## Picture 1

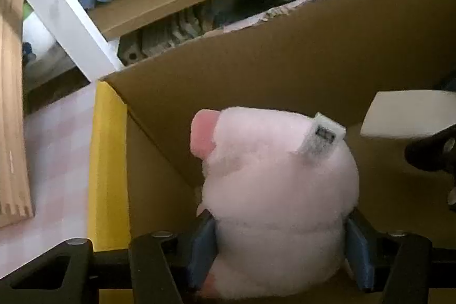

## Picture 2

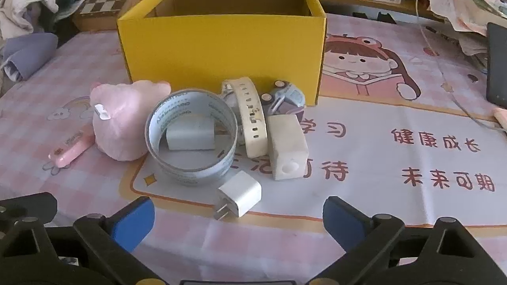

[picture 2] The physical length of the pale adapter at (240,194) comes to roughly 2 inches.
